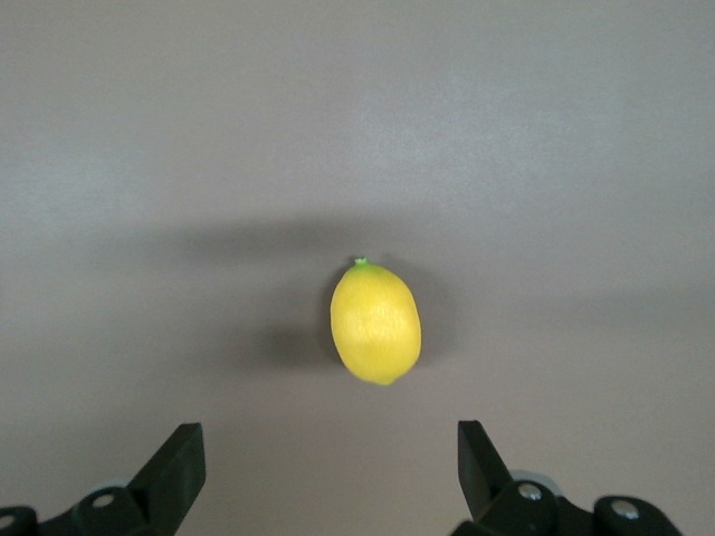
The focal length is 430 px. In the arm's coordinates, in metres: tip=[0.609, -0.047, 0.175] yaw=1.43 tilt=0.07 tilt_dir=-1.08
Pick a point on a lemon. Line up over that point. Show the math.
Lemon: pixel (375, 328)
Going straight down, the gripper lands at: (351, 336)
Offset right in the picture ≈ 0.015 m
Offset up in the picture ≈ 0.004 m
Picture right, in the arm's axes = (cos(yaw), sin(yaw)) = (cos(1.43), sin(1.43)) = (0.140, 0.990)
Picture up, in the arm's axes = (-sin(yaw), cos(yaw)) = (-0.990, 0.140)
Move = offset right × picture right + offset up × picture up = 0.015 × (0.140, 0.990) + 0.004 × (-0.990, 0.140) = (-0.002, 0.015) m
Target = tip + move = (0.609, -0.047) + (-0.002, 0.015) = (0.607, -0.032) m
Length of the move = √((-0.002)² + 0.015²) = 0.015 m
Lined up before the move (within 0.02 m)? 0.015 < 0.02, so yes
